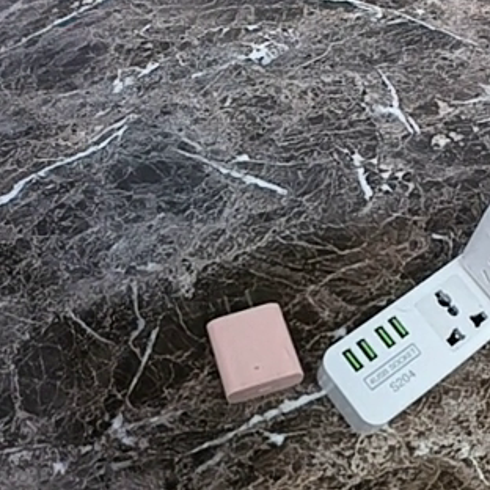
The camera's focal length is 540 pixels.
If the photo were rotated 180 degrees, which side would the adapter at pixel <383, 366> end up on, left or right?
Answer:
Left.
For someone opposite the camera, to bring the pink block at pixel <252, 341> closer to the adapter, should I say move it to your left or right?
Answer:
Left.
